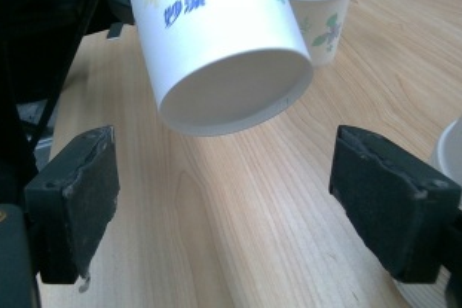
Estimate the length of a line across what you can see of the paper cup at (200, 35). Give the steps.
Physical size ≈ 4.9 cm
Edge pixels: (142, 50), (291, 13)
Size in the image = sqrt((291 - 142)^2 + (50 - 13)^2) = 154 px
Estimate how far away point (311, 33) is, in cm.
31.3
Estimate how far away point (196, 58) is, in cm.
9.1
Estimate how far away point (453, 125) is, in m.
0.134
